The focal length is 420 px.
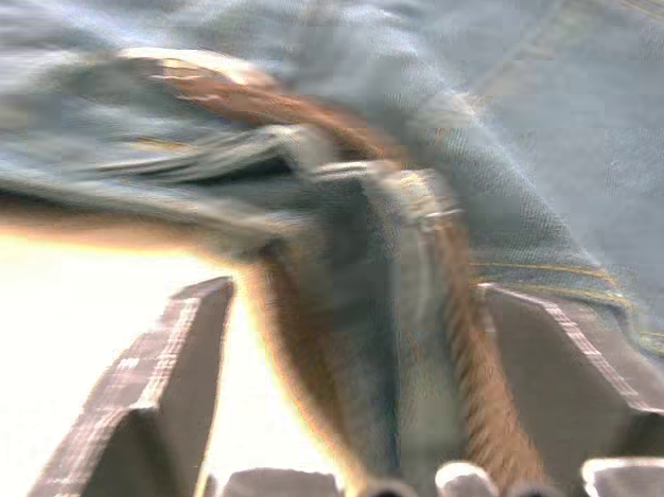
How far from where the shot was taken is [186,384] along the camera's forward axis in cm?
6.8

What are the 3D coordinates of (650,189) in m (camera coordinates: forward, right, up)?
(0.168, 0.131, 0.024)

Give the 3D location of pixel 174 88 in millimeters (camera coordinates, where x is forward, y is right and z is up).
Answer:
(167, -64, 65)

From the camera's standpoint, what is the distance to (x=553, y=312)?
0.077m

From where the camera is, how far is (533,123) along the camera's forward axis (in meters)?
0.180

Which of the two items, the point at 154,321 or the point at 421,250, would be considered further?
the point at 421,250

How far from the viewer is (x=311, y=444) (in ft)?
0.383

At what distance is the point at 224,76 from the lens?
6.32 inches

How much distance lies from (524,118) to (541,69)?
3.1 centimetres

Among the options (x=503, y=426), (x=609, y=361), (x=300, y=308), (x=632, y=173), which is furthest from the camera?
(x=632, y=173)

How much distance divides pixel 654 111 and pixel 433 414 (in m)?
0.176

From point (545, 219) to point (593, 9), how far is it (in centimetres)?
14.4

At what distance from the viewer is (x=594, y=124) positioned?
0.181 metres

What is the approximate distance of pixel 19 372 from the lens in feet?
0.438

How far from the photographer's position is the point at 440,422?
0.108m

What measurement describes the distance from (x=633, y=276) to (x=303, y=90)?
6.12 inches

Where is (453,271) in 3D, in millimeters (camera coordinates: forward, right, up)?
(119, 35, -7)

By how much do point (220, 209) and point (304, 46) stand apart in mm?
99

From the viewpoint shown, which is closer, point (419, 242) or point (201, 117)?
point (419, 242)

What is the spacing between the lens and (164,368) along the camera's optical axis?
0.208 ft

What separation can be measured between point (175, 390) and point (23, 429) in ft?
0.328

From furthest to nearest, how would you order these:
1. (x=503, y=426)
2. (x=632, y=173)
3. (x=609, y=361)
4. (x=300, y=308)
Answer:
(x=632, y=173) → (x=300, y=308) → (x=503, y=426) → (x=609, y=361)

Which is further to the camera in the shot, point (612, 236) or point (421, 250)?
point (612, 236)
